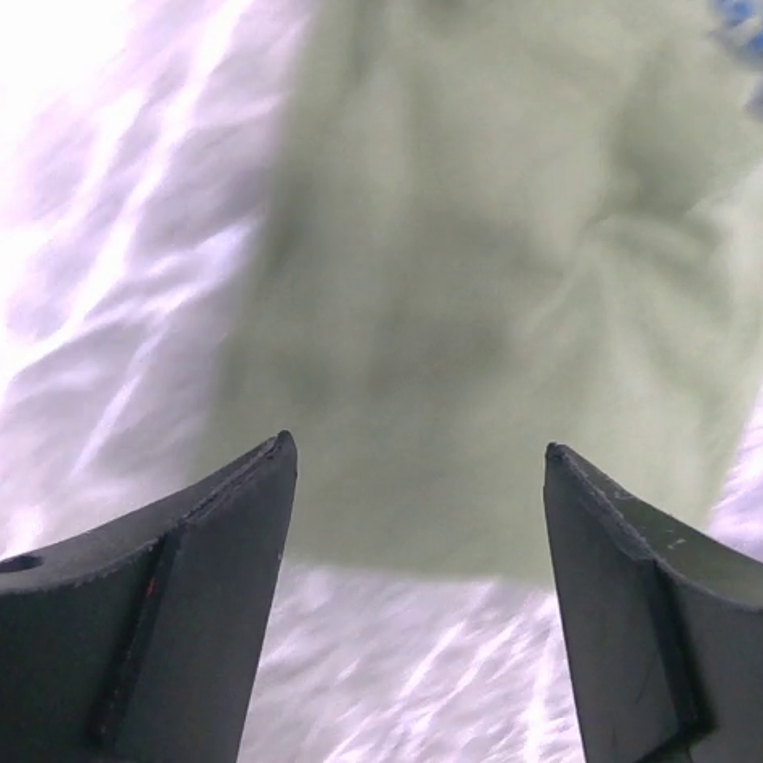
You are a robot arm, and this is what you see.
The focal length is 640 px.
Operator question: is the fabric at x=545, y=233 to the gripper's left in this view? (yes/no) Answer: No.
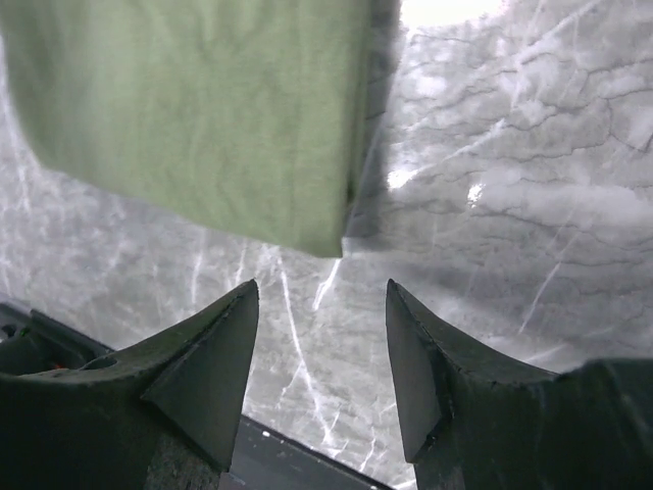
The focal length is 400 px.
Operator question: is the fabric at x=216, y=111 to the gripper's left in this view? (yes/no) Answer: Yes.
